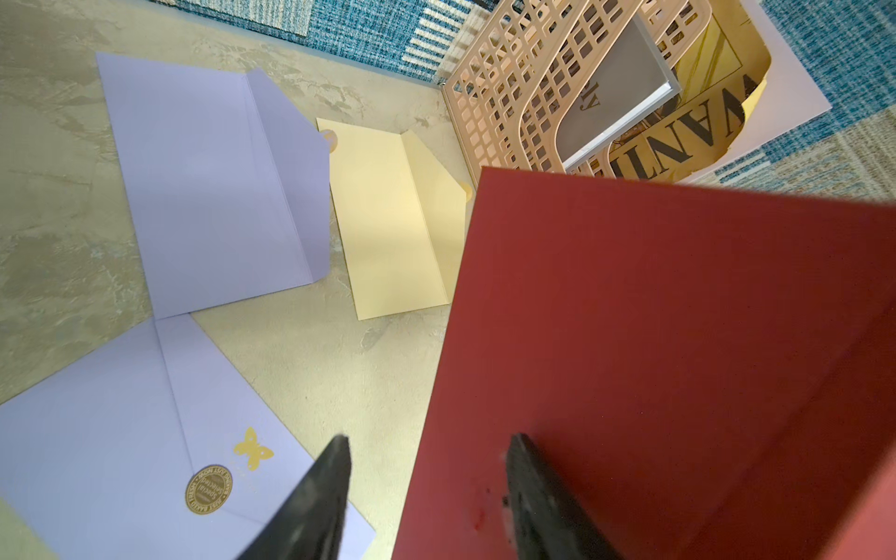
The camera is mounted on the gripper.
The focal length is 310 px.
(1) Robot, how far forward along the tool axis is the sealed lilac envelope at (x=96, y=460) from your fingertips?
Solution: 0.051 metres more.
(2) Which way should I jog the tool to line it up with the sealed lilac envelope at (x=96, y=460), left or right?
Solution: Left for the sealed lilac envelope at (x=96, y=460).
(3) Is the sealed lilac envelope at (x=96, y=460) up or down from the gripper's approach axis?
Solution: It's down.
